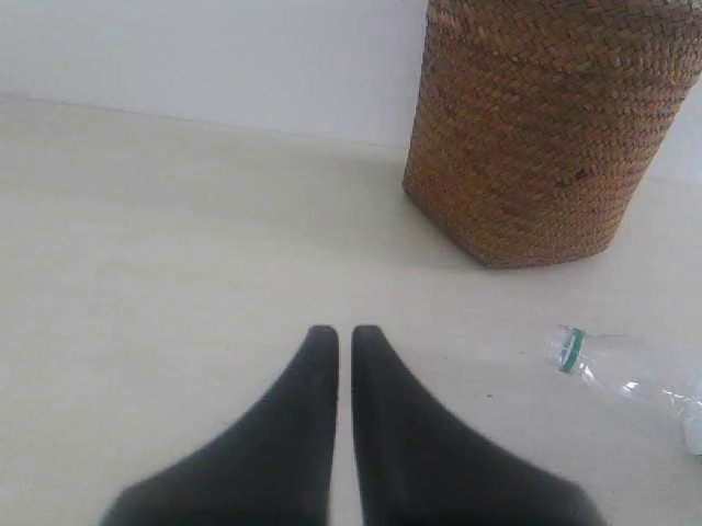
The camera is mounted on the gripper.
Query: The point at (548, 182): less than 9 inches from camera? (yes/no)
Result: no
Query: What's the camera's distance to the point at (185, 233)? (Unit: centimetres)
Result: 46.2 centimetres
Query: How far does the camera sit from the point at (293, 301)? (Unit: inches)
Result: 16.2 inches
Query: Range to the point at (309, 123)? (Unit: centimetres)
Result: 66.3 centimetres
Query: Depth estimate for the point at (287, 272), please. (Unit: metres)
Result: 0.439 metres
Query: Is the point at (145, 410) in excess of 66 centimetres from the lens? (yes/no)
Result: no
